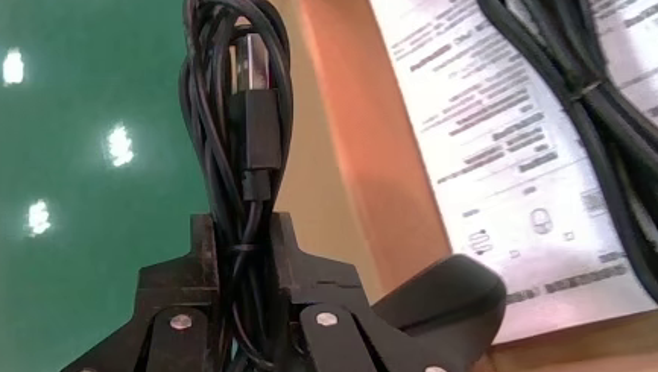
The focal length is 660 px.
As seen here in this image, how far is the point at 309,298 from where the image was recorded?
12.8cm

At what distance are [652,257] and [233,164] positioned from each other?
18.6cm

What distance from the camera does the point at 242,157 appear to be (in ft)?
0.482

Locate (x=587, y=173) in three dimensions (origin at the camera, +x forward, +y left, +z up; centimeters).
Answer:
(29.5, -10.3, 0.4)

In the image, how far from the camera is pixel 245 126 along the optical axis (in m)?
0.147

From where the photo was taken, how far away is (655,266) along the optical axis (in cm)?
26.7

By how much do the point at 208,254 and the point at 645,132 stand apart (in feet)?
0.625

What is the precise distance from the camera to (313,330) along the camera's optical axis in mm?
117

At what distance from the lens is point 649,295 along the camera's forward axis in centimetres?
26.5

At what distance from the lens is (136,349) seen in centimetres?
11.0

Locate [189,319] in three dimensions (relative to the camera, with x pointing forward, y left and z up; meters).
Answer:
(0.117, 0.026, -0.024)

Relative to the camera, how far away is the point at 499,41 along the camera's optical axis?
32.1cm

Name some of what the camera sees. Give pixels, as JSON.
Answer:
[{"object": "coiled black cable", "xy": [239, 79]}]
